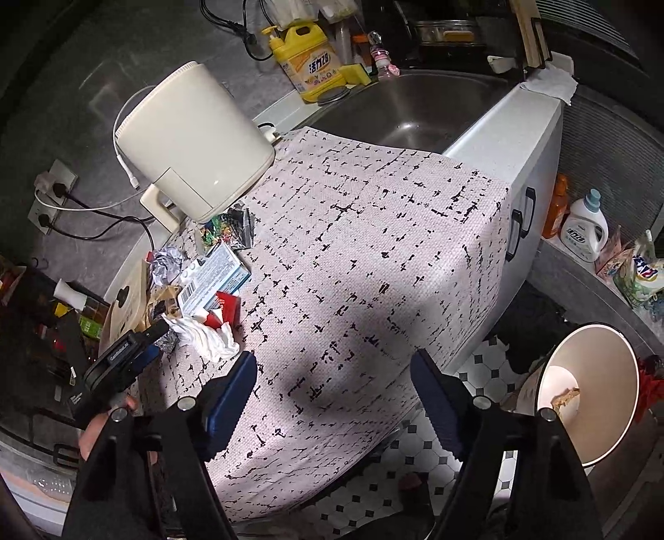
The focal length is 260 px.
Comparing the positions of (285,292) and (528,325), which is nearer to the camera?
(285,292)

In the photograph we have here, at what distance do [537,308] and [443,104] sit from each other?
0.879 metres

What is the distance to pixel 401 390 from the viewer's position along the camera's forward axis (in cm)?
29.1

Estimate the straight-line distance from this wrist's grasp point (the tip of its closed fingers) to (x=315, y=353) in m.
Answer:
0.084

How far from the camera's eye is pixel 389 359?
20.5 centimetres

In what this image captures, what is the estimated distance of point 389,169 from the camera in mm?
268

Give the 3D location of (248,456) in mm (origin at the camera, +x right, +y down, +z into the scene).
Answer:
(-76, 156, 185)

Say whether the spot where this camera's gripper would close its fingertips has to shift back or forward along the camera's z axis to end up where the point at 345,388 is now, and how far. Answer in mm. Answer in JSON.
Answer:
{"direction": "forward", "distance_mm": 64}

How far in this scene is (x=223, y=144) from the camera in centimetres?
32.6

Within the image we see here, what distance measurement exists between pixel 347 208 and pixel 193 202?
274mm

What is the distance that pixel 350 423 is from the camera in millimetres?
251

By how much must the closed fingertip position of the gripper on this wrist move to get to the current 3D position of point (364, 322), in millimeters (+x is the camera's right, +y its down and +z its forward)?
(25, -6, 73)

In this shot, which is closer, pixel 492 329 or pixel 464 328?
pixel 464 328

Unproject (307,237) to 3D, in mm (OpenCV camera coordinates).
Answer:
(-27, -52, 279)

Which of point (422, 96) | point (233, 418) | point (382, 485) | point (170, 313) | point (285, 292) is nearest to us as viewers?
point (233, 418)

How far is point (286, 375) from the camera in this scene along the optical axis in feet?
0.690

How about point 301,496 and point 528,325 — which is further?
point 528,325

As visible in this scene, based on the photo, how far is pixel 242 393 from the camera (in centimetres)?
9.1

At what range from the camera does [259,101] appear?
1.644 feet

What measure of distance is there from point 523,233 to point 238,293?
0.472 m

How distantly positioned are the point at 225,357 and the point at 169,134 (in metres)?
0.320

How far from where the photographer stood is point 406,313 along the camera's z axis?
0.191 metres

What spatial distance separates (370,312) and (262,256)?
16.2 centimetres

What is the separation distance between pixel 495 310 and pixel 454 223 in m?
0.578

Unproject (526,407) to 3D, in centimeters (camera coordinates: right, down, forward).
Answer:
(36.0, 22.7, 32.7)

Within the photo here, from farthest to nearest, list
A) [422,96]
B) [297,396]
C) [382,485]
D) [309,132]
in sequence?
1. [382,485]
2. [422,96]
3. [309,132]
4. [297,396]

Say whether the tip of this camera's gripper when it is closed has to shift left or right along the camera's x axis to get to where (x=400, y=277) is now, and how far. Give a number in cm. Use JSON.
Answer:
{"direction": "right", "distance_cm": 5.5}
